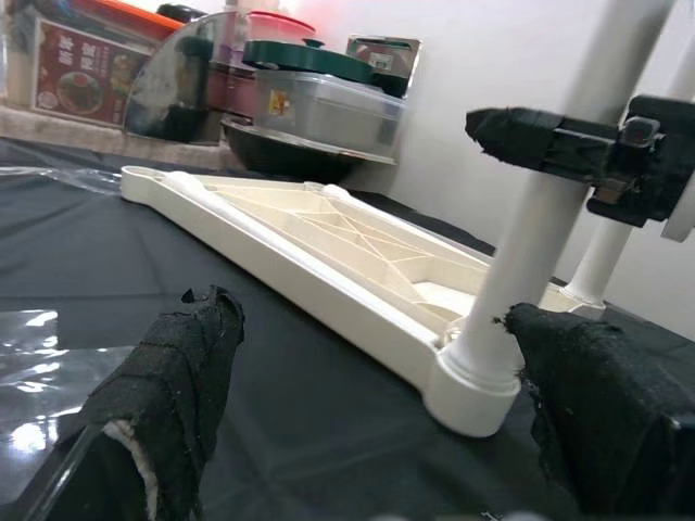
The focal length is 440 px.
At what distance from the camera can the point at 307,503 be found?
198mm

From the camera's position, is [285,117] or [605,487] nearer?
[605,487]

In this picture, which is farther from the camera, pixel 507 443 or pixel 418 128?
pixel 418 128

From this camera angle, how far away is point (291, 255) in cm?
39.9

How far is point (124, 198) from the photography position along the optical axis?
1.753 feet

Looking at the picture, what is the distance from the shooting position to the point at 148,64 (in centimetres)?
99.6

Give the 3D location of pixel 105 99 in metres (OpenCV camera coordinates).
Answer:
(-0.544, -0.349, 0.976)

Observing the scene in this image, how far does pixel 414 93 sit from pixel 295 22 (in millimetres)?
451

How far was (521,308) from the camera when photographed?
0.349ft

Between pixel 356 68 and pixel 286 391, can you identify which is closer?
pixel 286 391

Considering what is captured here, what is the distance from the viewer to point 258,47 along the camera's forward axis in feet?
3.02

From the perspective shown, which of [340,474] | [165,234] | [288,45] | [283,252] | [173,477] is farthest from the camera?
[288,45]

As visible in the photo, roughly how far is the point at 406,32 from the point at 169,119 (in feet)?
1.97

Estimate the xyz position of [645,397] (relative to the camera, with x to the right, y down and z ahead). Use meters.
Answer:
(0.043, 0.021, 0.063)

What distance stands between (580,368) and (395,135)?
3.247 ft

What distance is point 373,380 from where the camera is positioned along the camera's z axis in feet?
1.02

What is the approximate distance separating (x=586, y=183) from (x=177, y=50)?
3.510ft

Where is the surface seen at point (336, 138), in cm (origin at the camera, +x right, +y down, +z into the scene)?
(-3.0, -25.2, 93.7)

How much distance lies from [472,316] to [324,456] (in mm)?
123

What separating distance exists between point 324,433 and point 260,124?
0.89 m

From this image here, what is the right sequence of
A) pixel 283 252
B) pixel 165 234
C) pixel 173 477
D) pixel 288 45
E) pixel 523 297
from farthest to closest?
pixel 288 45
pixel 165 234
pixel 283 252
pixel 523 297
pixel 173 477

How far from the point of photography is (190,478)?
71 mm

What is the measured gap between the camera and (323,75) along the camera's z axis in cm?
87.7
